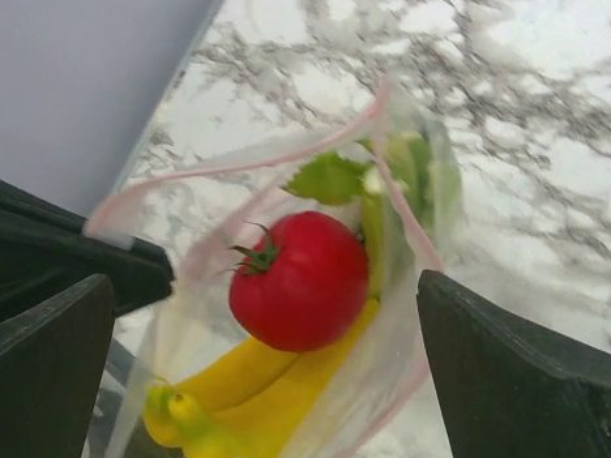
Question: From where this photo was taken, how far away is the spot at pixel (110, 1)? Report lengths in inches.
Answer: The spot at pixel (110, 1) sits about 22.5in away.

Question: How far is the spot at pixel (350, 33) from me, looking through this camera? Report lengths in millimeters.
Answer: Approximately 538mm.

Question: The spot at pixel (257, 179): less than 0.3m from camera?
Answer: no

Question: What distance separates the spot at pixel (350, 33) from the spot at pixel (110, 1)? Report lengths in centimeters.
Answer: Looks like 27.9cm.

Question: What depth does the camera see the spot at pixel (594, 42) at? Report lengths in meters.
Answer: I'd estimate 0.432m.

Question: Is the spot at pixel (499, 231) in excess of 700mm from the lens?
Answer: no

